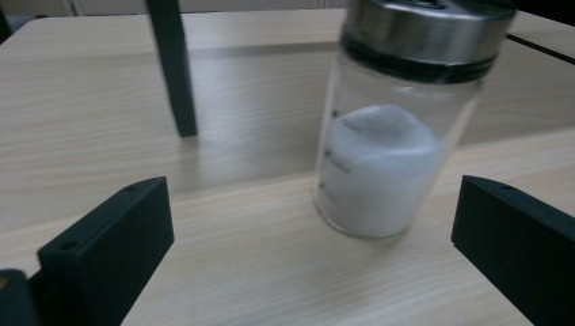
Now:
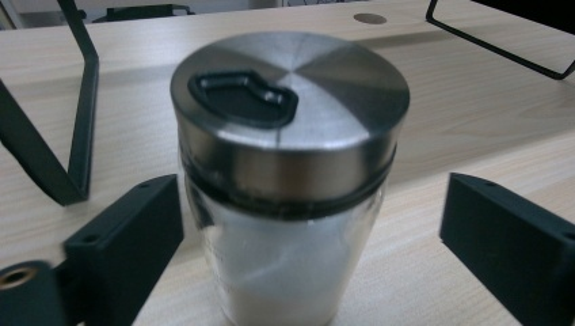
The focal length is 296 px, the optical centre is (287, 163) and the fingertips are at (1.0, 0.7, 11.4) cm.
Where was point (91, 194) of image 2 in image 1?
[199, 131]
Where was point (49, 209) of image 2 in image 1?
[170, 139]
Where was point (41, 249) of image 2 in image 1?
[167, 163]
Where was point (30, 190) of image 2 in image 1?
[156, 125]
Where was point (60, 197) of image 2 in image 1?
[180, 127]
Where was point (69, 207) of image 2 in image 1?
[185, 138]
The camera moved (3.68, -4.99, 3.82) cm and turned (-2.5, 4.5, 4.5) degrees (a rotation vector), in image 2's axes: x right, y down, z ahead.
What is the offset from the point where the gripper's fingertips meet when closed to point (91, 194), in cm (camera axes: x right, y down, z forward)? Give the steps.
Match in image 1: (199, 131)
Lens distortion: small
Without the rotation = (199, 131) rotated by (2.5, -4.5, -4.5) degrees = (170, 125)
Disparity in x = 170 - 91 = 79 px
Pixels from centre = 170 - 287 = -117 px
Depth = (focal length * move right - pixels from centre * move ahead) / disparity = (296 * 3.68 - (-117) * 3.82) / 79 = (1089.28 - (-446.94)) / 79 = 1536.22 / 79 = 19.4 cm
Right of the camera: about -13.0 cm
Down from the camera: about 2.1 cm
From the fingertips = (right, down, depth) - fingertips = (-13.0, 2.1, 19.4) - (1.0, 0.7, 11.4) = (-14.0, 1.4, 8.0) cm
Between the fingers? no
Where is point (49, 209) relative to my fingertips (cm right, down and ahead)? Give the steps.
Match in image 1: (170, 139)
Lens distortion: small
Without the rotation = (170, 139) rotated by (2.5, -4.5, -4.5) degrees = (140, 135)
Disparity in x = 140 - 49 = 91 px
Pixels from centre = 140 - 287 = -147 px
Depth = (focal length * move right - pixels from centre * move ahead) / disparity = (296 * 3.68 - (-147) * 3.82) / 91 = (1089.28 - (-561.54)) / 91 = 1650.82 / 91 = 18.1 cm
Right of the camera: about -14.7 cm
Down from the camera: about 2.9 cm
From the fingertips = (right, down, depth) - fingertips = (-14.7, 2.9, 18.1) - (1.0, 0.7, 11.4) = (-15.7, 2.2, 6.7) cm
Between the fingers? no
